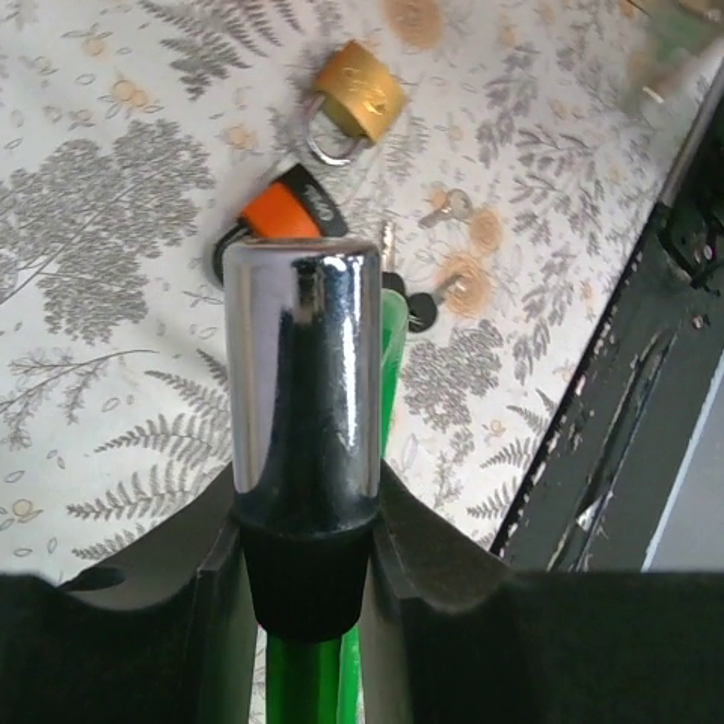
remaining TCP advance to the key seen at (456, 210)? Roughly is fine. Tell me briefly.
Roughly 257 mm ahead of the tips.
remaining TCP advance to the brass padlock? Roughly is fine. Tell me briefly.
Roughly 265 mm ahead of the tips.
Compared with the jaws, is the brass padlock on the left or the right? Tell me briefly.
Hmm, right.
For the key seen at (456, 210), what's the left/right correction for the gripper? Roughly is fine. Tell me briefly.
About 87 mm to the right, I think.
